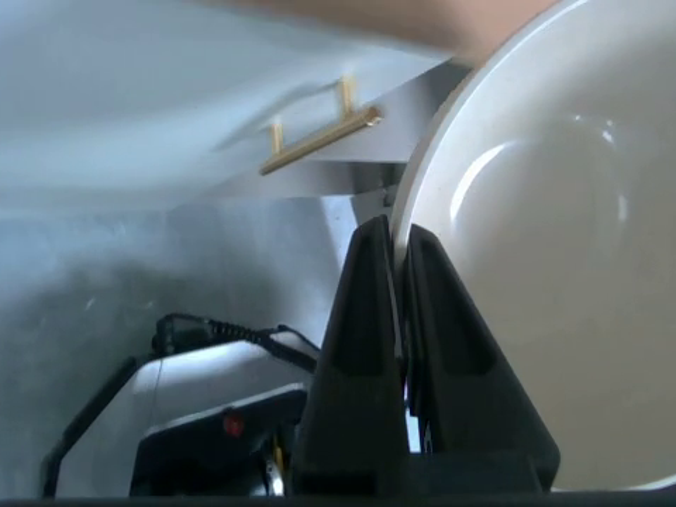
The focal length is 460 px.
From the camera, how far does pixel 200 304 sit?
895 millimetres

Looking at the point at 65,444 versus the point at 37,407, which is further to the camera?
the point at 37,407

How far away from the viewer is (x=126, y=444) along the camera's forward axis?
0.606 meters

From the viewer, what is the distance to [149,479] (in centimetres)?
64.0

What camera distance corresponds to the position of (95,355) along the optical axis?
795 millimetres

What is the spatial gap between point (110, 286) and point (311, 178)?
1.324ft

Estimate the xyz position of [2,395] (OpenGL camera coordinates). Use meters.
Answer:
(-0.517, -0.219, -0.725)

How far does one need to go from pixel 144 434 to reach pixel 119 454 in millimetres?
36

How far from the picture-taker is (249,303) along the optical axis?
0.954 m

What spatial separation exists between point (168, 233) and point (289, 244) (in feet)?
0.826

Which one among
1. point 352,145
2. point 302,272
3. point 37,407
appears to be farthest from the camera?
point 302,272

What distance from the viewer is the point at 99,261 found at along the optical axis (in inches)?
31.44

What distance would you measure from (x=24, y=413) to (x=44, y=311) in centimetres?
16.2

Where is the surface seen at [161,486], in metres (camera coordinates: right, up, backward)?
(-0.248, -0.329, -0.651)

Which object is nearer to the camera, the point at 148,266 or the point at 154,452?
the point at 154,452

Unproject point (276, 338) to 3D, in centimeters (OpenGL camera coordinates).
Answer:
(-10.1, -14.2, -77.2)

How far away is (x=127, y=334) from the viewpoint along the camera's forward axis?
82.3 centimetres

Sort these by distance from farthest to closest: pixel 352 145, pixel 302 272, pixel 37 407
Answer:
pixel 302 272, pixel 37 407, pixel 352 145

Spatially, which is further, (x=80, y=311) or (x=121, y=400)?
(x=80, y=311)

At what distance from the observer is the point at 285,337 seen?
0.784m

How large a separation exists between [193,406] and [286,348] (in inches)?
6.75

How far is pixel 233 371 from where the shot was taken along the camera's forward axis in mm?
709

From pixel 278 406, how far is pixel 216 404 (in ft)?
0.311
